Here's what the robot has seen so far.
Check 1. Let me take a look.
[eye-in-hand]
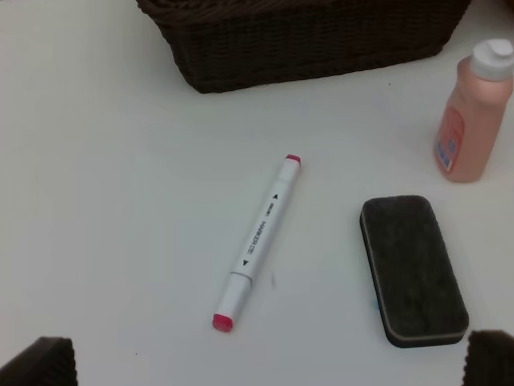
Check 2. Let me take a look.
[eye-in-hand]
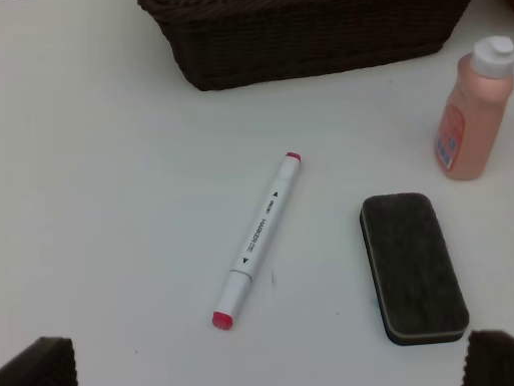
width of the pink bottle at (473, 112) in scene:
4.0 cm
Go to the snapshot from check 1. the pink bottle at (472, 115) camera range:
43.1 cm
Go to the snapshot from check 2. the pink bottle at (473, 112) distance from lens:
43.0 cm
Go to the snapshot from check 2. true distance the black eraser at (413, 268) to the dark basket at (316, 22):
21.8 cm
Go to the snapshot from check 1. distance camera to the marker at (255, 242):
45.1 cm
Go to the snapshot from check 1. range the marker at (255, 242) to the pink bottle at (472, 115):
17.8 cm
